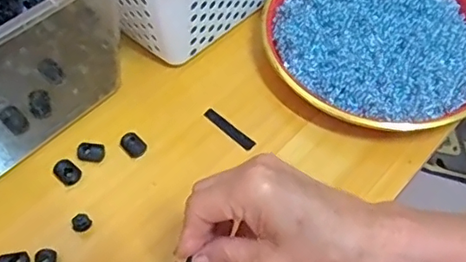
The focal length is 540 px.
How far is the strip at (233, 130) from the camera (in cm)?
45.6
